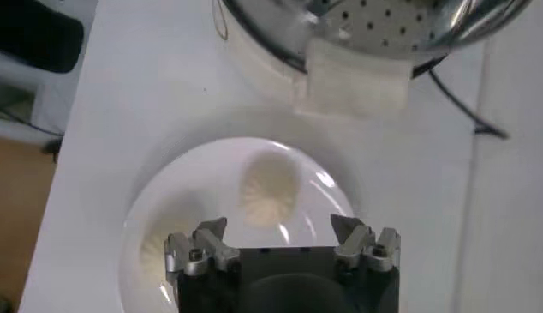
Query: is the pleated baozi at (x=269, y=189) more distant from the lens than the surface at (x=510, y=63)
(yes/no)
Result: no
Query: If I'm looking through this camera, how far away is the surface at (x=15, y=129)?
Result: about 82.8 centimeters
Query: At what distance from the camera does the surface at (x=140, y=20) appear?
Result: about 39.4 centimeters
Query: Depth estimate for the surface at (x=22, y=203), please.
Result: about 101.9 centimeters
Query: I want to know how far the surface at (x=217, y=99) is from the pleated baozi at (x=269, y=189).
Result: about 14.8 centimeters
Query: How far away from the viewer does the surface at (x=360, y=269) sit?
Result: about 15.6 centimeters
